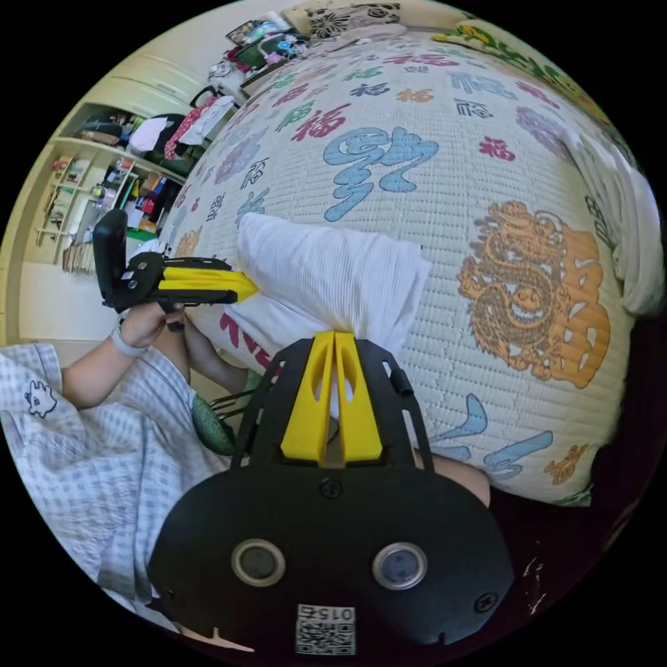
The depth of the spot at pixel [440, 298] is 0.154 metres.
The depth of the spot at pixel [200, 402] is 0.347 metres.
The depth of the spot at pixel [458, 379] is 0.143 metres.
The depth of the spot at pixel [298, 165] is 0.235 metres.
The depth of the spot at pixel [475, 325] is 0.139 metres.
